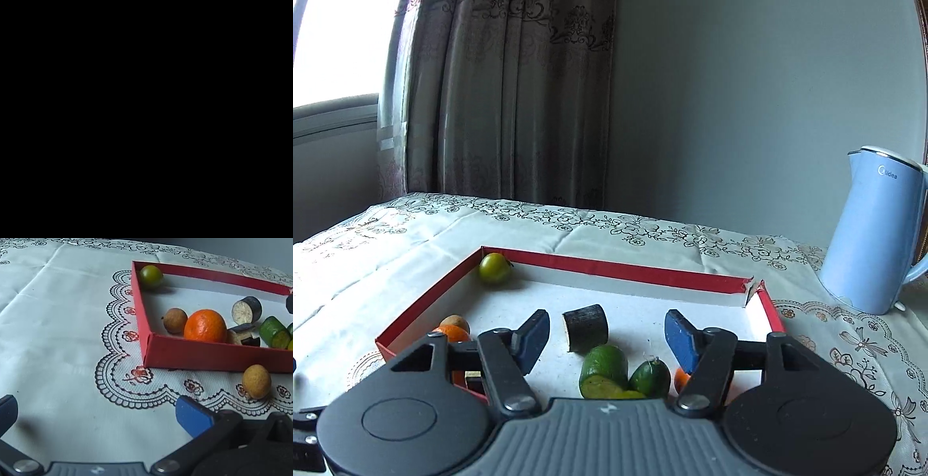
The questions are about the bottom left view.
Which is the more distant of point <166, 373> and the green round fruit at <150, 276>?
=> green round fruit at <150, 276>
The red box at <217, 354> closer than the dark cut chunk at <247, 309>?
=> yes
When you look at this photo, can you tell me which of the two, the brown longan at <175, 320> or point <164, 411>, is positioned farther away from the camera that took it?
=> brown longan at <175, 320>
Distance, the red box at <217, 354> to the dark cut chunk at <247, 309>? Answer in centimetres. Roughly is fine.
=> 11
